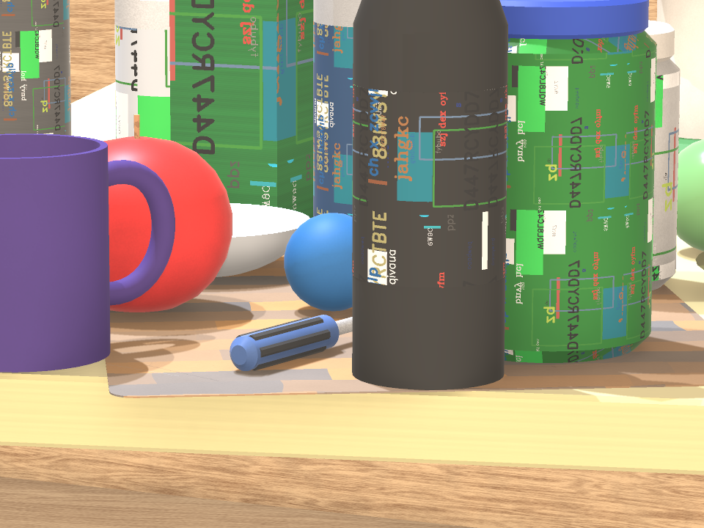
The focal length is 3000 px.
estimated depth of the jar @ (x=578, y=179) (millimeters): 1185
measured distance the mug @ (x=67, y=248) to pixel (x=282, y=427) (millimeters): 111
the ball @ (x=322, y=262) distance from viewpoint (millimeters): 1286
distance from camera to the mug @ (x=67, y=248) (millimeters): 1182
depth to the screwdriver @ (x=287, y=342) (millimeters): 1194
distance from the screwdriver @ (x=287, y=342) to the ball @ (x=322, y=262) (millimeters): 98
